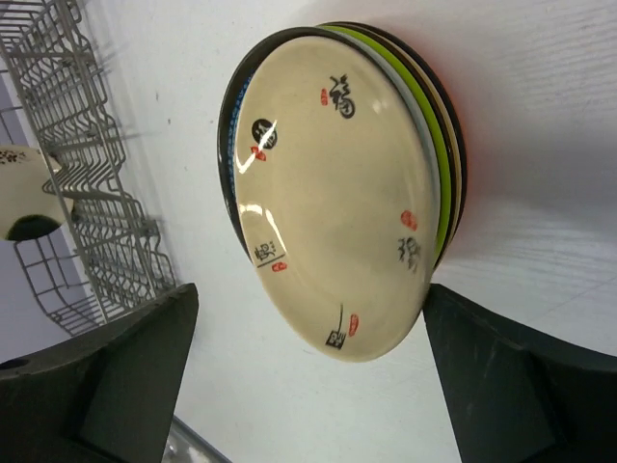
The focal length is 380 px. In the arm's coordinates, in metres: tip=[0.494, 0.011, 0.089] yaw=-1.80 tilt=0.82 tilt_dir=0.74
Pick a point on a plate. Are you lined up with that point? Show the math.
Plate: at (339, 211)
Spot straight below the gripper: (355, 264)
Error right in the image ≈ -0.010 m
Error up in the image ≈ 0.022 m
Image right, in the arm's axes = (cos(yaw), sin(yaw)) = (cos(-1.80), sin(-1.80)) = (-0.227, -0.974)
Image up, in the arm's axes = (-sin(yaw), cos(yaw)) = (0.974, -0.227)
Move = error right × image right + error up × image up = -0.010 × (-0.227, -0.974) + 0.022 × (0.974, -0.227) = (0.024, 0.005) m
Target = tip + move = (0.494, 0.011) + (0.024, 0.005) = (0.518, 0.016) m
Distance to move = √(0.024² + 0.005²) = 0.025 m
Lined up (within 0.02 m)? 0.025 ≥ 0.02, so no
